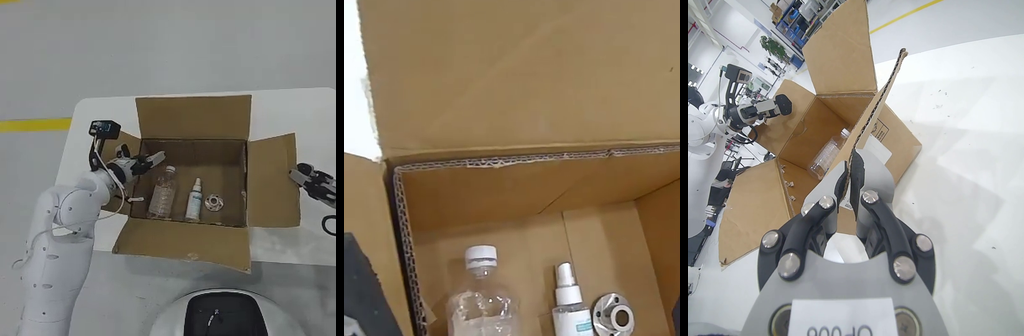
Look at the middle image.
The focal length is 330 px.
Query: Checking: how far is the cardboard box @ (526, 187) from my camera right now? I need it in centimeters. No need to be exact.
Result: 27
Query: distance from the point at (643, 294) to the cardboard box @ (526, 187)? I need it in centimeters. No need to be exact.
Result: 22
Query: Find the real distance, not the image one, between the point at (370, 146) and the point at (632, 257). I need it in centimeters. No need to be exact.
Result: 32
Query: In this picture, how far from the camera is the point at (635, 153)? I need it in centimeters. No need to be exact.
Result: 25
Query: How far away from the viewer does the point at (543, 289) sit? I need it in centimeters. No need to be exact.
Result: 34
